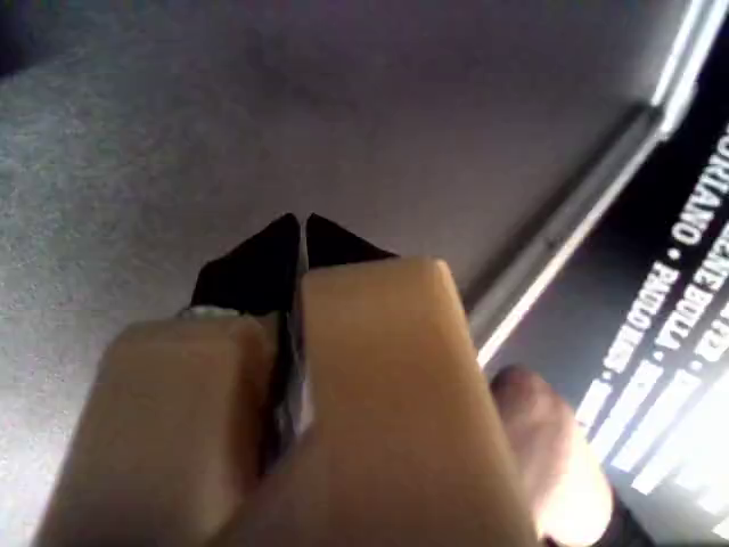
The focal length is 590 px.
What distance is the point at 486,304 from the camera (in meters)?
0.378

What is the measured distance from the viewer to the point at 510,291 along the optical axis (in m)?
0.383

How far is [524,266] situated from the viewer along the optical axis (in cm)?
38.9
